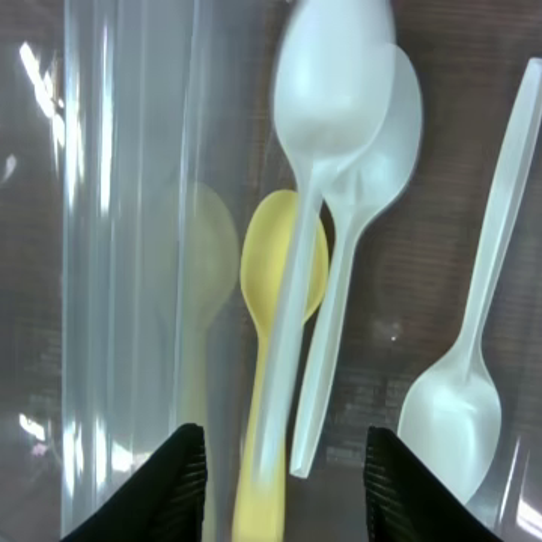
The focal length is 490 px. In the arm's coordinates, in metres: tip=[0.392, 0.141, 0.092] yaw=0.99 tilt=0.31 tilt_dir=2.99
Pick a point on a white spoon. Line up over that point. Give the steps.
White spoon: at (334, 68)
Spot straight below the gripper: (318, 322)
Gap right in the image ≈ 0.004 m
Gap up in the image ≈ 0.092 m
Image right, in the arm's axes = (cos(yaw), sin(yaw)) = (cos(0.99), sin(0.99)) = (0.549, 0.836)
Image up, in the arm's axes = (-sin(yaw), cos(yaw)) = (-0.836, 0.549)
Move = gap right × image right + gap up × image up = 0.004 × (0.549, 0.836) + 0.092 × (-0.836, 0.549) = (-0.075, 0.054) m
New position = tip + move = (0.392, 0.141) + (-0.075, 0.054) = (0.317, 0.195) m
Length of the move = √((-0.075)² + 0.054²) = 0.092 m
Already lined up (within 0.02 m)? 0.092 ≥ 0.02, so no
